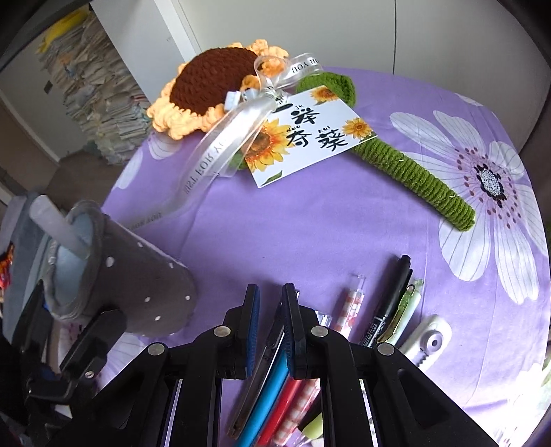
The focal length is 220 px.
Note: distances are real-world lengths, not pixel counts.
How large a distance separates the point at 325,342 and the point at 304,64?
255 mm

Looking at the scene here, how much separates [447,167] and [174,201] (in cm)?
28.2

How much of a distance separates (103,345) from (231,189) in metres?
0.161

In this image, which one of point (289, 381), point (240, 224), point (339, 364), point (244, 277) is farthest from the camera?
point (240, 224)

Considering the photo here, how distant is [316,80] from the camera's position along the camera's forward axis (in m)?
0.203

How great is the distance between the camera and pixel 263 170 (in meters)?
0.166

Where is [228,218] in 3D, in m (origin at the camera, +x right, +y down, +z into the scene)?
(-0.040, -0.004, 0.181)

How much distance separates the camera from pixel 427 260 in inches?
5.16

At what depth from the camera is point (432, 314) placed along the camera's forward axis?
0.369ft

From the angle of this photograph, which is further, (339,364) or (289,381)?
(289,381)

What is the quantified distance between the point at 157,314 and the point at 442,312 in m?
0.194

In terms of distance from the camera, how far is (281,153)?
16.9cm

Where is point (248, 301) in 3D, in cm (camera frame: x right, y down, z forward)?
(-1.3, 3.7, 9.9)

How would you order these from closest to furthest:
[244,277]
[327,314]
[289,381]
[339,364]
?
[339,364] < [289,381] < [327,314] < [244,277]

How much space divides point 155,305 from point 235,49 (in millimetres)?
294

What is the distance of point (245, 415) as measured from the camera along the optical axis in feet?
0.331

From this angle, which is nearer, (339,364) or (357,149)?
(339,364)

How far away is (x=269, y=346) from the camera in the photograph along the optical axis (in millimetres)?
122

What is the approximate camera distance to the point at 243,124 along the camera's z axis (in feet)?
0.521

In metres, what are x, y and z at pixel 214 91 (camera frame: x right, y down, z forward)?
(-0.068, -0.151, 0.206)

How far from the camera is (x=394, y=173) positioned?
0.509ft

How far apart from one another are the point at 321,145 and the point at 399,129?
11.1 centimetres

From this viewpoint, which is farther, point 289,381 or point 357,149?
point 357,149
